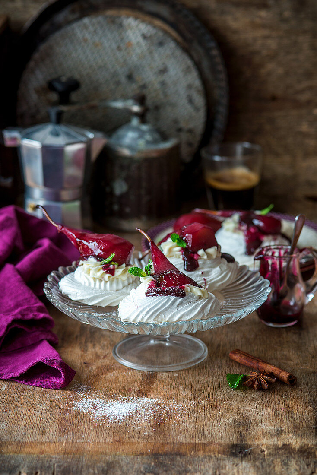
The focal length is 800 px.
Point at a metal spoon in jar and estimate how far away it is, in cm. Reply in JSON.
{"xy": [293, 245], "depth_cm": 86.7}
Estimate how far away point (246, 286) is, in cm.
82.6
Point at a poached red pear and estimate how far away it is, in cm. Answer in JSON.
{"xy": [96, 242], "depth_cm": 81.5}
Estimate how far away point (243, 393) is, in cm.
75.2
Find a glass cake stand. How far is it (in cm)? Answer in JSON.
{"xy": [165, 334], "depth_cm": 74.7}
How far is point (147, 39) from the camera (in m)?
1.169
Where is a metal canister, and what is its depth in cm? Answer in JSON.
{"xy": [136, 177], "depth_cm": 111.9}
